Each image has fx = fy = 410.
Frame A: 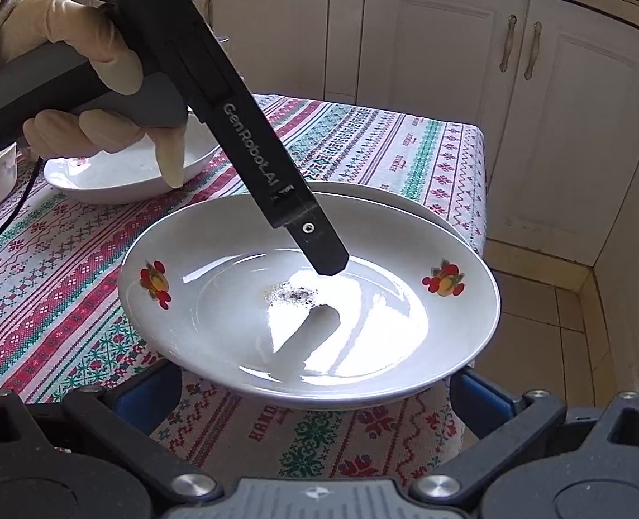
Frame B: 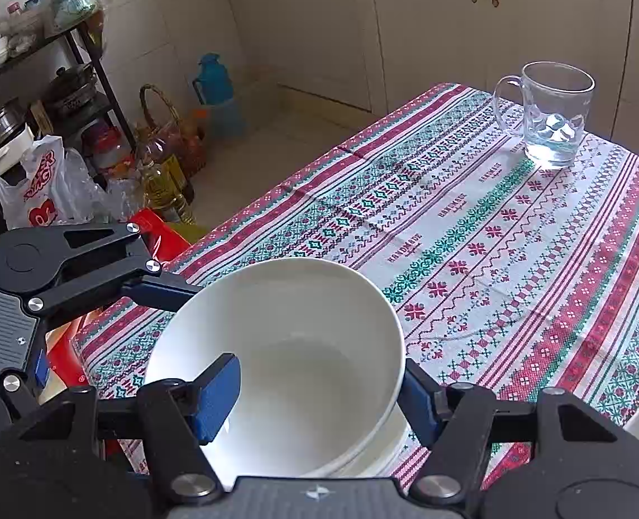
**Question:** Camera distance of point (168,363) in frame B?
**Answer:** Maybe 15.4 centimeters.

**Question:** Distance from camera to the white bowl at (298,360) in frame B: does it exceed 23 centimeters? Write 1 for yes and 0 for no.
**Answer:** 0

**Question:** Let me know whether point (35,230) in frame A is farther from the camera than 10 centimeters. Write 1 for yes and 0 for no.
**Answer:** 1

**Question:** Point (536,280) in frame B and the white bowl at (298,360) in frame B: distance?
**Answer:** That's roughly 22.5 centimeters.

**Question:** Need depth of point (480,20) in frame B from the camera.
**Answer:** The camera is 87.8 centimeters from point (480,20) in frame B.

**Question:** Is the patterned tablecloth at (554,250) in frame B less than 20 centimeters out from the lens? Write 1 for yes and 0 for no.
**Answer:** 0

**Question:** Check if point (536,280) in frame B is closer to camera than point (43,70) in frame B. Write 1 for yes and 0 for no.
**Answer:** 1

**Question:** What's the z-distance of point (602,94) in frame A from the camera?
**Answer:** Estimated at 76.0 centimeters.

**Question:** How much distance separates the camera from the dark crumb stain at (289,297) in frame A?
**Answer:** Approximately 19.7 centimeters.

